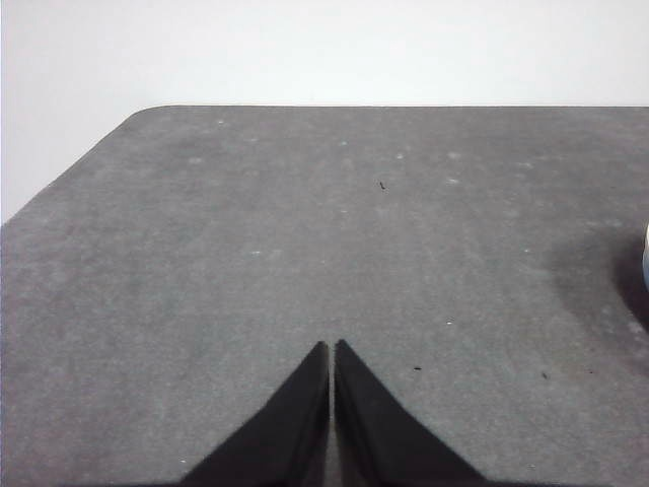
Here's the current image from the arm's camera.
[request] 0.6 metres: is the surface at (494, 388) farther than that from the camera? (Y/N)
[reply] N
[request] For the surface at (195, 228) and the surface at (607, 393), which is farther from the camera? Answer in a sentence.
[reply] It's the surface at (195, 228).
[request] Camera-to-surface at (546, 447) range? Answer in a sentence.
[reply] I'd estimate 0.228 metres.
